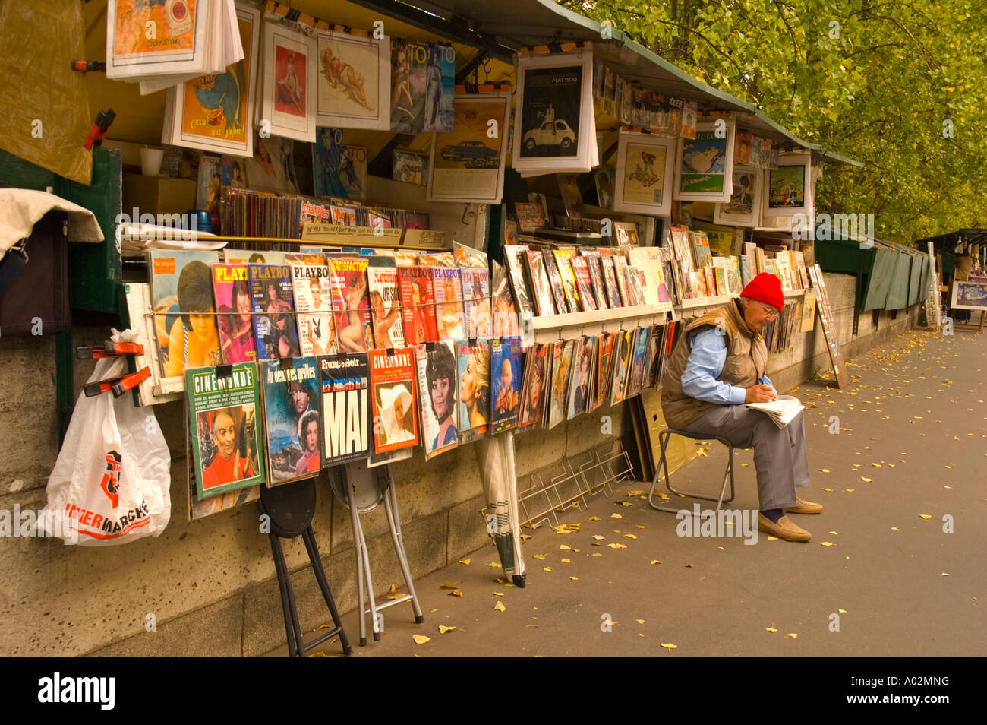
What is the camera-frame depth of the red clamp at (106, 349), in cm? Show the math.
Edge pixels: (76, 352), (143, 346)
True span across the line of sight ≈ 22.1 cm
Span in pixels = √((143 − 76)² + (352 − 346)²) = 67 px
Focal length ≈ 870 px
Depth = focal length × true span / span in pixels = 870 × 22.1 / 67 = 287.0 cm
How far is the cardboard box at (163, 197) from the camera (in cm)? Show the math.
Edge pixels: (122, 192), (196, 199)
True span across the line of sight ≈ 35.5 cm
Span in pixels = √((196 − 122)² + (199 − 192)²) = 74 px
Depth = focal length × true span / span in pixels = 870 × 35.5 / 74 = 417.4 cm
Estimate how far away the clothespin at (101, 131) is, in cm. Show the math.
Edge pixels: (110, 108), (89, 150)
True span across the line of sight ≈ 15.5 cm
Span in pixels = √((110 − 89)² + (150 − 108)²) = 47 px
Depth = focal length × true span / span in pixels = 870 × 15.5 / 47 = 286.9 cm
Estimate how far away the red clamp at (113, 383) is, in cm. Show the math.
Edge pixels: (84, 393), (151, 375)
True span across the line of sight ≈ 22.6 cm
Span in pixels = √((151 − 84)² + (393 − 375)²) = 69 px
Depth = focal length × true span / span in pixels = 870 × 22.6 / 69 = 285.0 cm
